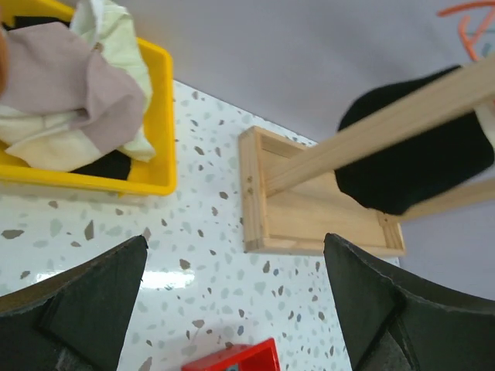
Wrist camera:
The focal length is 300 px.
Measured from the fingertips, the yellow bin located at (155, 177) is 318 millimetres away.
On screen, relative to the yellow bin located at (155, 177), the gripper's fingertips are lower.
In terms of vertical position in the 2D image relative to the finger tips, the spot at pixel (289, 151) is further up.
